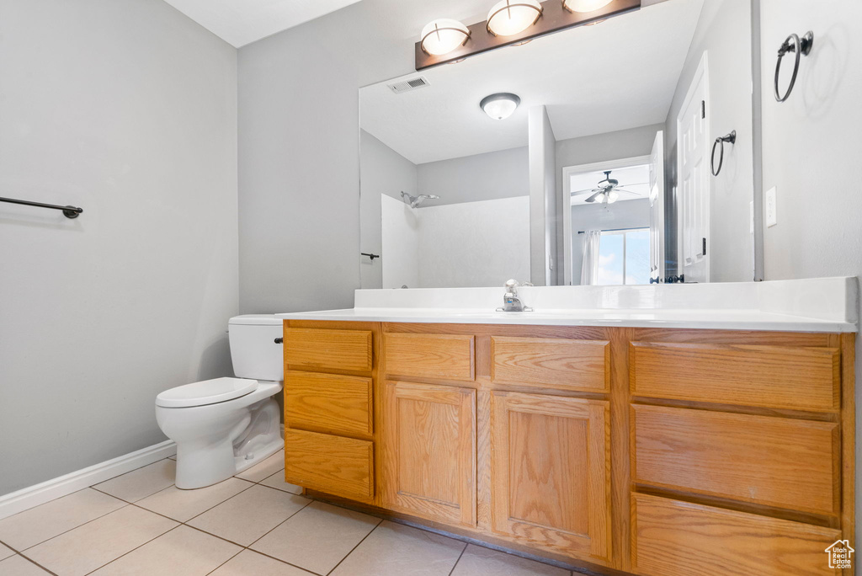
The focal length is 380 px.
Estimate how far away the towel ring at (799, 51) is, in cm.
102.2
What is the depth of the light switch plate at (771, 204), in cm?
119.5
